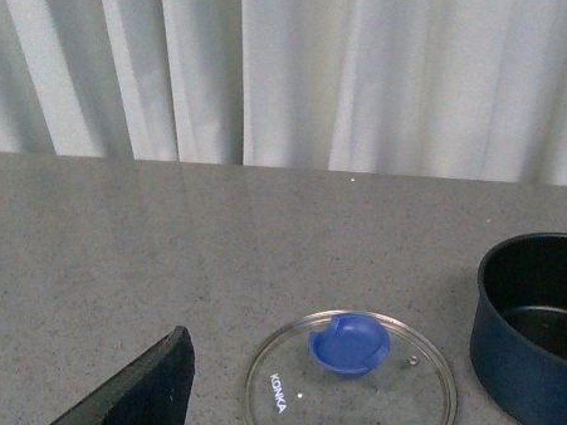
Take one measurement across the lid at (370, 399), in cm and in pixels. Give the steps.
Real span: about 16.5 cm
Edges: (243, 399), (456, 399)
Apparent span = 456 - 243 = 213 px
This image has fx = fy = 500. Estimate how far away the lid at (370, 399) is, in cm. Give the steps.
Depth = focal length * real span / apparent span = 500 * 16.5 / 213 = 38.7 cm
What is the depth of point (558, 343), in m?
0.443
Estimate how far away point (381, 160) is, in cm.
74.7
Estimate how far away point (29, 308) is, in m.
0.477
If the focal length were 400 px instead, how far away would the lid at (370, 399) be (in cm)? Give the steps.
Depth = focal length * real span / apparent span = 400 * 16.5 / 213 = 31.0 cm
